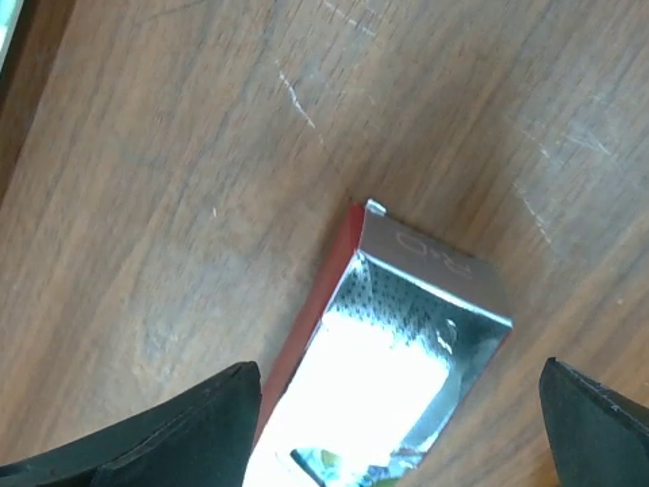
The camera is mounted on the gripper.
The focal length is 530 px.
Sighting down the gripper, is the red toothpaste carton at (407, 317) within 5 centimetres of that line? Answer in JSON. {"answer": true}
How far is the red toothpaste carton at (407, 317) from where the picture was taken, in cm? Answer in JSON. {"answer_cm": 13}
